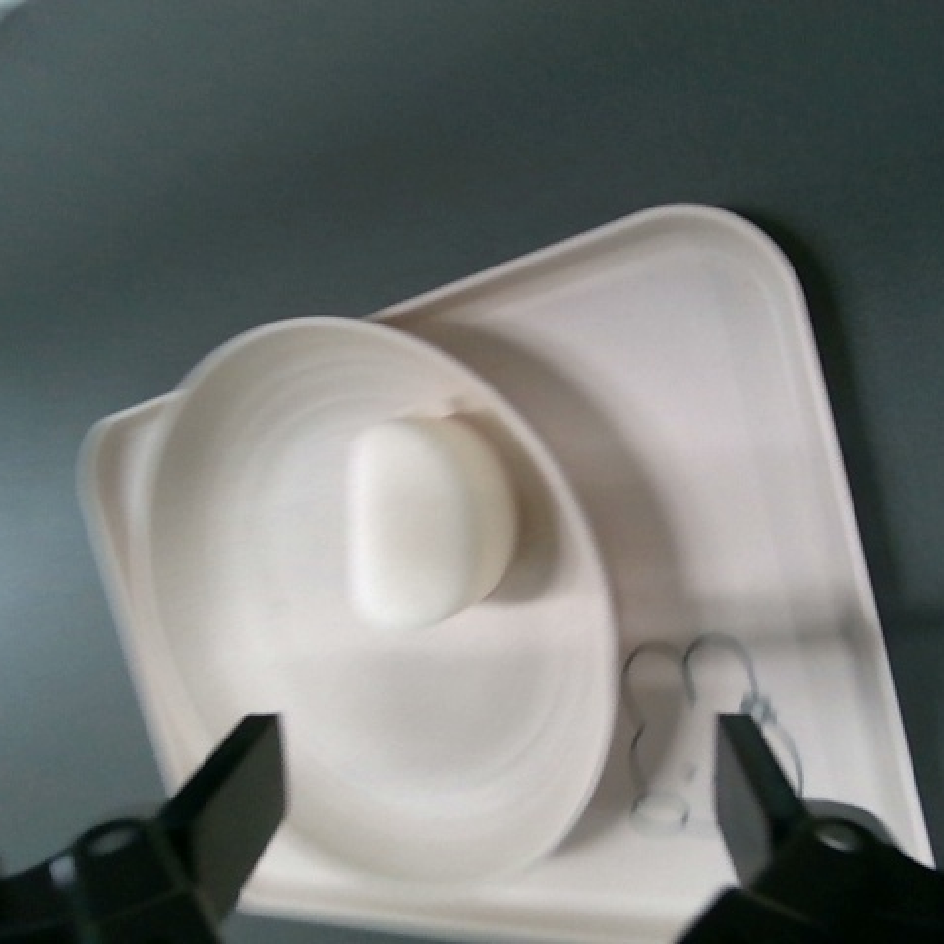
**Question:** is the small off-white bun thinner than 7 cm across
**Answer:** yes

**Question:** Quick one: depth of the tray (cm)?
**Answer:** 21.9 cm

